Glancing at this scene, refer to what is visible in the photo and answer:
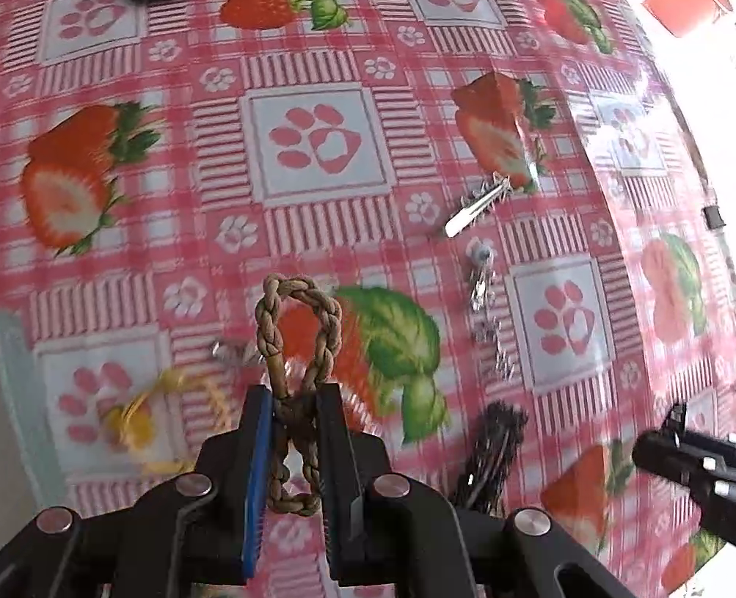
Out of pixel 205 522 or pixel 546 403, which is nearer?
pixel 205 522

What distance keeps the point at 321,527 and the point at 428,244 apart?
6.16 inches

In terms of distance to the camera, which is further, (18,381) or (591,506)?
(591,506)

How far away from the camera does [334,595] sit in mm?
200

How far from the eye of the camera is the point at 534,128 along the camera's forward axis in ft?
0.907

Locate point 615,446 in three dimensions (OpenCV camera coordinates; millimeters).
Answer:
(165, 96, 255)

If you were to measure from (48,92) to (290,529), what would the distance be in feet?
0.928

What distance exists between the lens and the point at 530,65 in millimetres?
288

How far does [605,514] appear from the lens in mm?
246

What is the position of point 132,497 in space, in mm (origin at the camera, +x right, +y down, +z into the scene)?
(-110, 99, 182)

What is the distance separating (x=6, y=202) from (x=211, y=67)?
14.3 centimetres

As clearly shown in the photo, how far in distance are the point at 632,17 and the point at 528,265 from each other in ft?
1.140

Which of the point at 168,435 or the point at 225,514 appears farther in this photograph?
the point at 168,435

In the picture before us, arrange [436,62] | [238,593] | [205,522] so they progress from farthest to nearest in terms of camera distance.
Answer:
[436,62] → [238,593] → [205,522]

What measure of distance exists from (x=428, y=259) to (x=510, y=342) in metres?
0.066

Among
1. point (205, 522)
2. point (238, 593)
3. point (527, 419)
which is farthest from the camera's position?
point (527, 419)

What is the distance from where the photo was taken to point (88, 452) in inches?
7.10

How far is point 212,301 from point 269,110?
0.365ft

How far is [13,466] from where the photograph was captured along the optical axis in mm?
163

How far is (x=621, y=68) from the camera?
32.4 centimetres

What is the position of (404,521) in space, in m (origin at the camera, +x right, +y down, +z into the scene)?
(0.007, 0.036, 0.067)

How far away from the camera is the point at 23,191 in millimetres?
189

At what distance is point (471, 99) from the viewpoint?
0.877 ft
